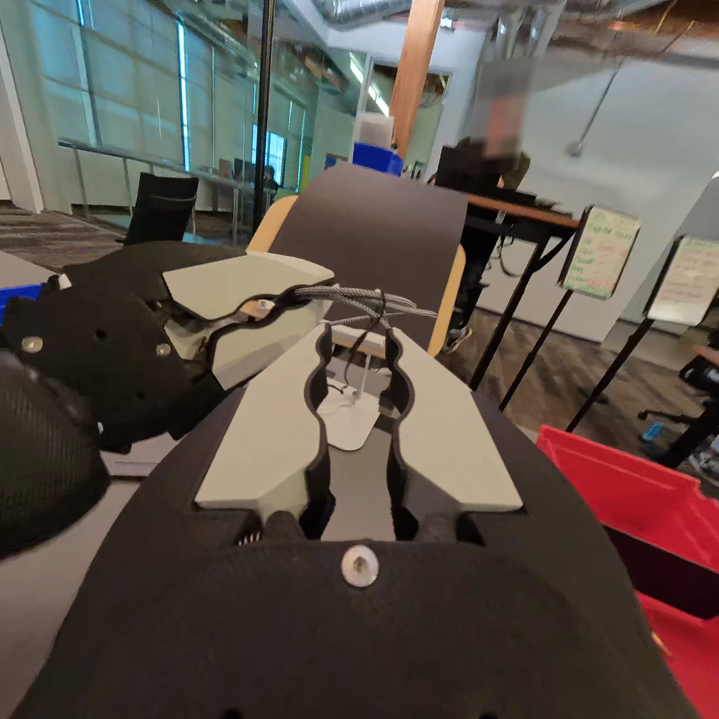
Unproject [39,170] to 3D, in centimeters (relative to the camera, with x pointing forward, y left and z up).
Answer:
(367.8, 389.7, 230.3)

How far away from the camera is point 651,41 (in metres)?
2.803

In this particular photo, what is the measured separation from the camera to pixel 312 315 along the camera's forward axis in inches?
7.10

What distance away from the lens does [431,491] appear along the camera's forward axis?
66 millimetres

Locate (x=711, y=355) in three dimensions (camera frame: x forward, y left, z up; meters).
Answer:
(1.800, -2.099, 0.026)

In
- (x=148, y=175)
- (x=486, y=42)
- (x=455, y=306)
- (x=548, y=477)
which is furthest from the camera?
(x=486, y=42)

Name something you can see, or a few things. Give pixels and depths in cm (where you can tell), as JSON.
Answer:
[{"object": "grey braided cables", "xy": [350, 299]}, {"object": "black-backed chair", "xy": [369, 233], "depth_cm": 50.4}, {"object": "grey table", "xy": [39, 583], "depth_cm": 25.8}, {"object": "red bin", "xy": [622, 506], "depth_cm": 46.2}]

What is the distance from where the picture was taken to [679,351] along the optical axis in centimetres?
480.1

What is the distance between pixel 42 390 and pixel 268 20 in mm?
2071

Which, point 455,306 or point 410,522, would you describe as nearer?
point 410,522

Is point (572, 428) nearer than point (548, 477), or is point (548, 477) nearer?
point (548, 477)

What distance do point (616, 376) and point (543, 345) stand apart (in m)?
0.772

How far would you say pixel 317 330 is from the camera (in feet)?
0.410

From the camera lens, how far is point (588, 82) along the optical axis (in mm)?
3230

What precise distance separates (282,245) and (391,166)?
1.328 metres

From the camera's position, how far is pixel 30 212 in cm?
366.7

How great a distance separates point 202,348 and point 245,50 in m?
6.705

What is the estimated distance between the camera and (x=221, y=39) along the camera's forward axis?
4.650 meters
